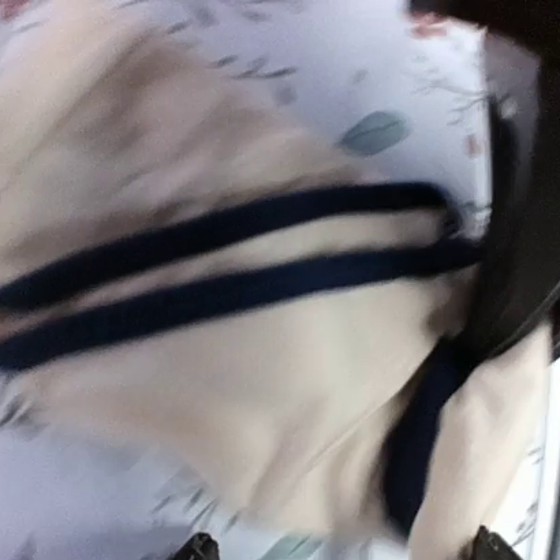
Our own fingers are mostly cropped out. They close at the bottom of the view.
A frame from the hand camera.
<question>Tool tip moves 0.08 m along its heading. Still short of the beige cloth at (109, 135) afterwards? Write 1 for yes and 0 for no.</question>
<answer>0</answer>
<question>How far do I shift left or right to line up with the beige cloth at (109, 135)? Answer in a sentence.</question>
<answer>The lateral shift required before the jaws line up with the beige cloth at (109, 135) is 0.056 m to the left.</answer>
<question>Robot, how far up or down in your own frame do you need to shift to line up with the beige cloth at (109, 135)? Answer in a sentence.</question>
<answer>In end-effector coordinates, the vertical delta from the gripper's pointing axis to the beige cloth at (109, 135) is 0.086 m up.</answer>
